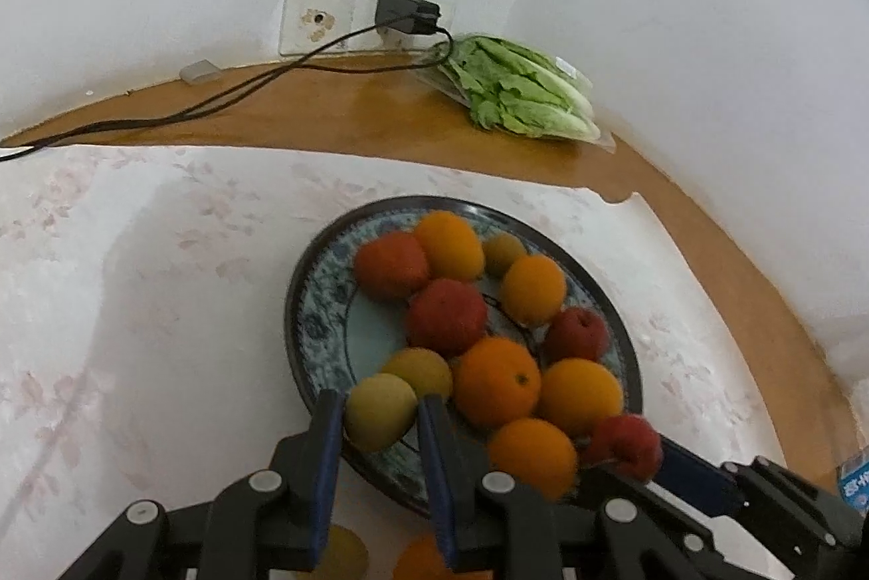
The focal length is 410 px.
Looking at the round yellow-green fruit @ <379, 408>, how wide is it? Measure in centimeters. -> approximately 2.5 cm
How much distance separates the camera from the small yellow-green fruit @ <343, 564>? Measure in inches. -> approximately 4.0 in
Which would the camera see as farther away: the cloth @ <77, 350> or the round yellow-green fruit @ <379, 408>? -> the cloth
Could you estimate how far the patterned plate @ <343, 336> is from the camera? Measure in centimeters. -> approximately 16.8 cm
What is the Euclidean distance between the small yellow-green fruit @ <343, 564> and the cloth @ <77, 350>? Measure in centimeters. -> approximately 13.4 cm
